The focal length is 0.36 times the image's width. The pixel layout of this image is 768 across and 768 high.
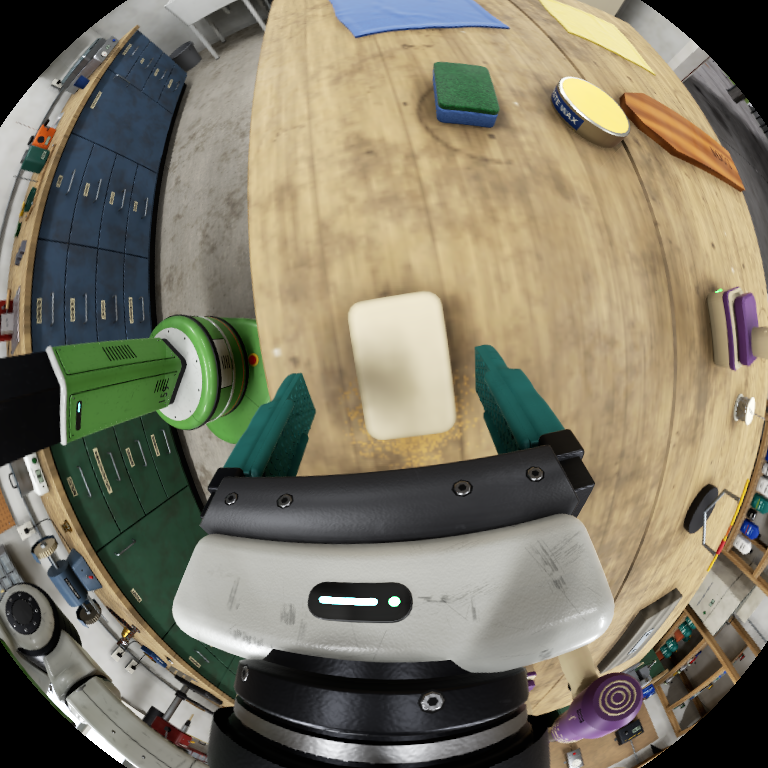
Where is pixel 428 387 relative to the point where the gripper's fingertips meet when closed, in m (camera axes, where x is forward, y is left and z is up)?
(0.049, -0.029, -0.004)

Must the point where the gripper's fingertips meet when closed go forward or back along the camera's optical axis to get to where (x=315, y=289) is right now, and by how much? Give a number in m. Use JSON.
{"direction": "forward", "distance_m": 0.097}

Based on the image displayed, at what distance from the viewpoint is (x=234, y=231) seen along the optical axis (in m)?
1.12

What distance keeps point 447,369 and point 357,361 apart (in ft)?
0.22

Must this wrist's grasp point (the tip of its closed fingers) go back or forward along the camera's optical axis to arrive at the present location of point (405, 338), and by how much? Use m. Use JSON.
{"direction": "forward", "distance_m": 0.045}

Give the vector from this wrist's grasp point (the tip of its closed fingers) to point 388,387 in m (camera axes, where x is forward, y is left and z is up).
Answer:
(0.052, 0.000, -0.004)

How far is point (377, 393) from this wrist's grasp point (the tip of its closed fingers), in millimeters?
55

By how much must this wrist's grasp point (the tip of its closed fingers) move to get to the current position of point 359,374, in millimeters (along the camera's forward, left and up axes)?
(54, 22, 5)

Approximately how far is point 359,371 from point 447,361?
0.07m

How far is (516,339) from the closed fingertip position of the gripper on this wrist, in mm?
154

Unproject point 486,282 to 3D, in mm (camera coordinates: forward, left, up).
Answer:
(233, -94, 94)

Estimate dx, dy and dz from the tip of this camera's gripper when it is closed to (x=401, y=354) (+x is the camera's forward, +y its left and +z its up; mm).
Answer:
(47, -9, 20)

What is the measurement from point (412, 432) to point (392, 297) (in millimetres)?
102

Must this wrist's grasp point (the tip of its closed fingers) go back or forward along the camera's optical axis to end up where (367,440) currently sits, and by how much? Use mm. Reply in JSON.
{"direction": "forward", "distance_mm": 116}

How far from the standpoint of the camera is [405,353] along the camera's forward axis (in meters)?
0.20

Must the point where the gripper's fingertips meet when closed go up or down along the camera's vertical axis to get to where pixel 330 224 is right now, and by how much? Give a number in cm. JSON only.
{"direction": "up", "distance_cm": 15.4}

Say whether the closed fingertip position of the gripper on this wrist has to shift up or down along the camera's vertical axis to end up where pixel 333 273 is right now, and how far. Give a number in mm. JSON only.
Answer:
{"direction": "up", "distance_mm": 103}

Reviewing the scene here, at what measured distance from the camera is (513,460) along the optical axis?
61mm

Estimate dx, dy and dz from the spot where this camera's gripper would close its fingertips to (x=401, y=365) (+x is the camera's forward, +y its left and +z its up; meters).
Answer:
(0.049, -0.009, 0.012)

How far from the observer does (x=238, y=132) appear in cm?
101.1
